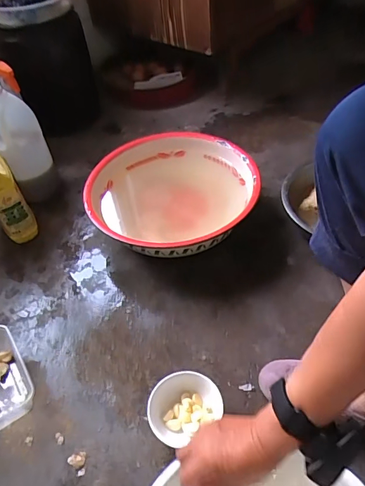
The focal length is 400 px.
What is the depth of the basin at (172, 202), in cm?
87.0
